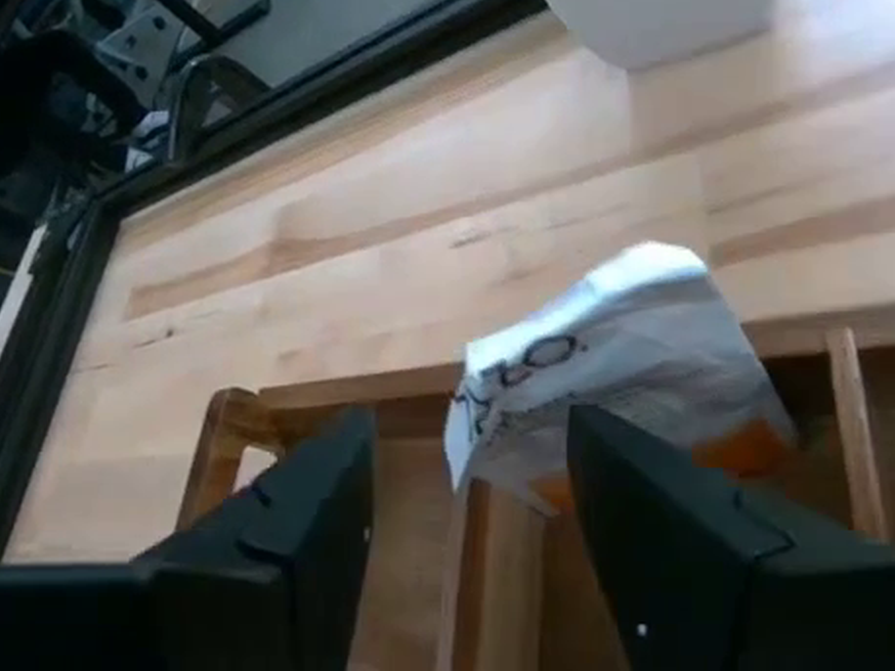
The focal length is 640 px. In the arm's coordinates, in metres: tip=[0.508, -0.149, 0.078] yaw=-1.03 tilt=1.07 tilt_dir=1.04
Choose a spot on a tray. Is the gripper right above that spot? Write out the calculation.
Tray: at (239, 437)
Spot straight below the gripper: (492, 435)
Offset right in the image ≈ -0.100 m
Offset up in the image ≈ 0.025 m
Image right, in the arm's axes = (cos(yaw), sin(yaw)) = (cos(-1.03), sin(-1.03)) = (0.515, -0.857)
Image up, in the arm's axes = (-sin(yaw), cos(yaw)) = (0.857, 0.515)
Move = offset right × image right + offset up × image up = -0.100 × (0.515, -0.857) + 0.025 × (0.857, 0.515) = (-0.030, 0.099) m
Target = tip + move = (0.508, -0.149) + (-0.030, 0.099) = (0.478, -0.050) m
Distance to move = √((-0.030)² + 0.099²) = 0.103 m
Lined up (within 0.02 m)? 0.103 ≥ 0.02, so no
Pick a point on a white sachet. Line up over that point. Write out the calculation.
White sachet: at (616, 390)
Spot straight below the gripper: (492, 435)
Offset right in the image ≈ 0.021 m
Offset up in the image ≈ 0.005 m
Image right, in the arm's axes = (cos(yaw), sin(yaw)) = (cos(-1.03), sin(-1.03)) = (0.515, -0.857)
Image up, in the arm's axes = (-sin(yaw), cos(yaw)) = (0.857, 0.515)
Move = offset right × image right + offset up × image up = 0.021 × (0.515, -0.857) + 0.005 × (0.857, 0.515) = (0.015, -0.015) m
Target = tip + move = (0.508, -0.149) + (0.015, -0.015) = (0.523, -0.164) m
Distance to move = √(0.015² + (-0.015)²) = 0.021 m
Already lined up (within 0.02 m)? 0.021 ≥ 0.02, so no
